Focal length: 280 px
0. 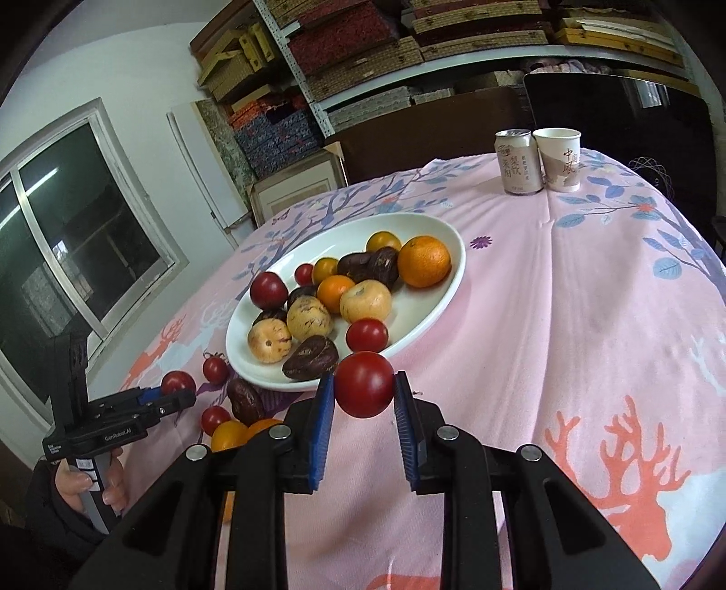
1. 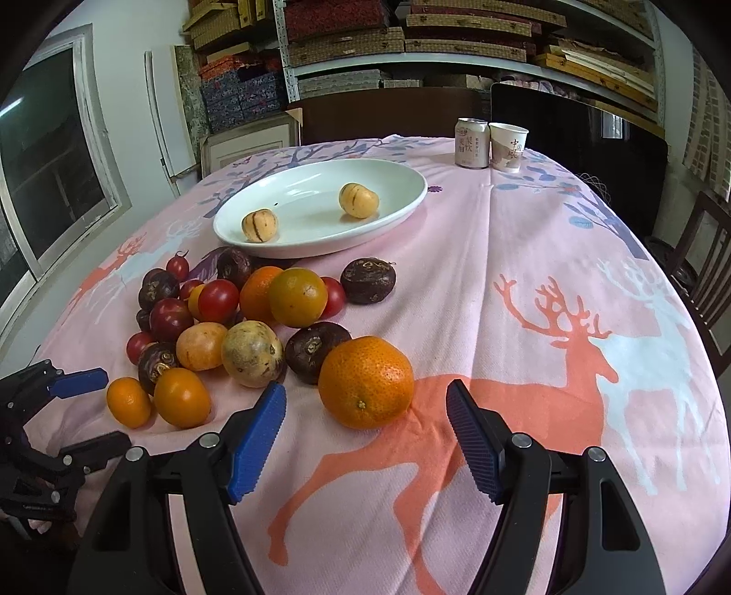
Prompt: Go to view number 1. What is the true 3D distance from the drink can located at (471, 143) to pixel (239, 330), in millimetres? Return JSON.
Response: {"value_mm": 468}

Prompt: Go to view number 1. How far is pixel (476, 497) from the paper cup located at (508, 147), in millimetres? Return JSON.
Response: {"value_mm": 496}

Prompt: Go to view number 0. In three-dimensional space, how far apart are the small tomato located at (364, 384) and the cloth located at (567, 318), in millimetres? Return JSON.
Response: {"value_mm": 157}

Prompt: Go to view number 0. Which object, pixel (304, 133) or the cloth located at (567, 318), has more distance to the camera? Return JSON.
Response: {"value": "pixel (304, 133)"}

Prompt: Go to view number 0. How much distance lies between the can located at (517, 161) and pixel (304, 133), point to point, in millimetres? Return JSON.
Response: {"value_mm": 1299}

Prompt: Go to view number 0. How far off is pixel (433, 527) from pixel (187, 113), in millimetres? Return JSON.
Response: {"value_mm": 1851}

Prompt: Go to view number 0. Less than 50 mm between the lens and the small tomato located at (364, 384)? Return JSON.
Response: {"value": false}

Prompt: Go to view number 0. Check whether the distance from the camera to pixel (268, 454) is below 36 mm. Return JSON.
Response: {"value": false}

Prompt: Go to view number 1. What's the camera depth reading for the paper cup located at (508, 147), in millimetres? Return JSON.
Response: {"value_mm": 377}

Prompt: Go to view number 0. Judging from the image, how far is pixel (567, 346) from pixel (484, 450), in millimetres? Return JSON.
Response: {"value_mm": 131}

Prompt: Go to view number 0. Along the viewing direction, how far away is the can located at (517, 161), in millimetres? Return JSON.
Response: {"value_mm": 301}

